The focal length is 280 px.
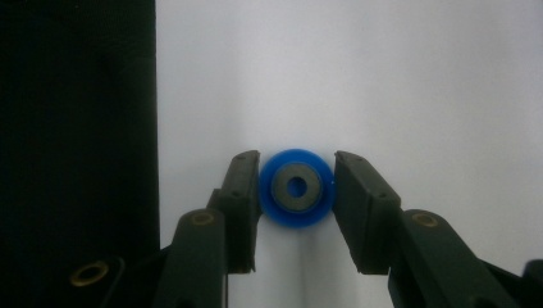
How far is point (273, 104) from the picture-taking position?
11.6 cm

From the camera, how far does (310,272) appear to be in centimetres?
10.8

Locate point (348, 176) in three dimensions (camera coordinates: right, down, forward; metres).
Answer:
(0.022, 0.006, 0.079)

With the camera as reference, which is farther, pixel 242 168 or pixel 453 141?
pixel 453 141

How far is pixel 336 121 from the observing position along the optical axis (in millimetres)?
115

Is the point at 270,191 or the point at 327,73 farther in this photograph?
the point at 327,73

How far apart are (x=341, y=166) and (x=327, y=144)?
0.031 m

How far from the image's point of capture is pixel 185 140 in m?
0.116

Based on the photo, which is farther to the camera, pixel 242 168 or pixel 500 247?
pixel 500 247

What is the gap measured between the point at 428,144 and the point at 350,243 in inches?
2.41

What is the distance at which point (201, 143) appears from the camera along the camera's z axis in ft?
0.379

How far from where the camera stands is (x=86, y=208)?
11.7 cm

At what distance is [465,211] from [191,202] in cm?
10.9

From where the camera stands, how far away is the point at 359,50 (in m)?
0.118

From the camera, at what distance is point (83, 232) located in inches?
4.51

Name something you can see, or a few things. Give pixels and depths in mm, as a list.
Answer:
- small blue disc (295, 189): 103 mm

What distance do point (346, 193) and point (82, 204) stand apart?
0.109m

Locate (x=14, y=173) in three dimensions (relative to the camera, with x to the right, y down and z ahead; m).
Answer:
(-0.111, 0.009, 0.119)
